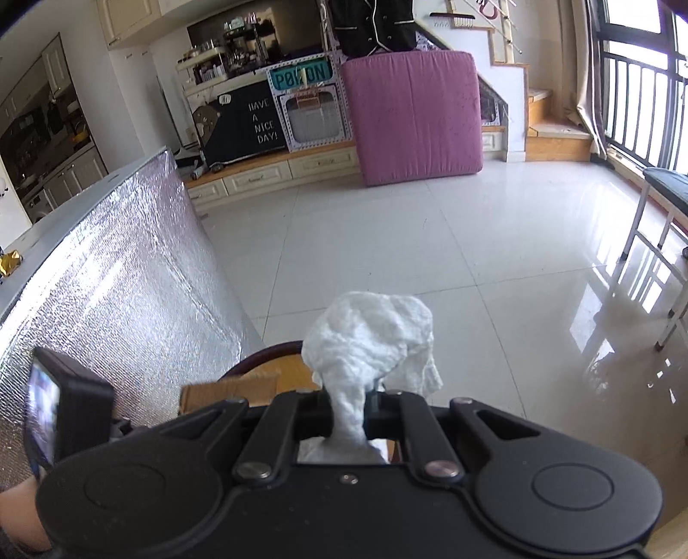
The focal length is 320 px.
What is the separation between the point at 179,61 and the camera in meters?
1.454

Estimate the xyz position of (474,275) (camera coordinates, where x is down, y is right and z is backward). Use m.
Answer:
(-0.086, 0.473, -1.160)

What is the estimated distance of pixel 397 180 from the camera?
1.778m

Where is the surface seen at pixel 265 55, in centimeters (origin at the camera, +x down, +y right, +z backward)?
(-154.3, -54.7, -155.0)

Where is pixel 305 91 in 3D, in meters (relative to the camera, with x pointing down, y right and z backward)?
(-1.220, -0.271, -1.591)

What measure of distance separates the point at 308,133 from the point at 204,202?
35.60 inches

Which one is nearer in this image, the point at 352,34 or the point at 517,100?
the point at 352,34

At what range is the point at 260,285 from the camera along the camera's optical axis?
1.357 metres

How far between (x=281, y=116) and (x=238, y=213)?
68.1 cm

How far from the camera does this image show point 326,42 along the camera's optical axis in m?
1.399

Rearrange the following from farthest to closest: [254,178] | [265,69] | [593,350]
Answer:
[254,178] > [265,69] > [593,350]

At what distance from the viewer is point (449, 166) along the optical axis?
5.609 ft

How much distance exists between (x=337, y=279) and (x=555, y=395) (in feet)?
2.974

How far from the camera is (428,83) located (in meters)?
1.396

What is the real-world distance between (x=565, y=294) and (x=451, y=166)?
106.2cm

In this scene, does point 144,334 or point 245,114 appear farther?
point 245,114

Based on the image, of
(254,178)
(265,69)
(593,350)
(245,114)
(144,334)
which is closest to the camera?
(144,334)

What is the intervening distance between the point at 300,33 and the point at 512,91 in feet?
4.805

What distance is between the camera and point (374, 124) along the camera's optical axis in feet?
5.109

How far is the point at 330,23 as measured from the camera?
1.284 m

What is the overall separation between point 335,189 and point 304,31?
1.224 metres

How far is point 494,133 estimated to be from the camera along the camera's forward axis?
174.5 centimetres
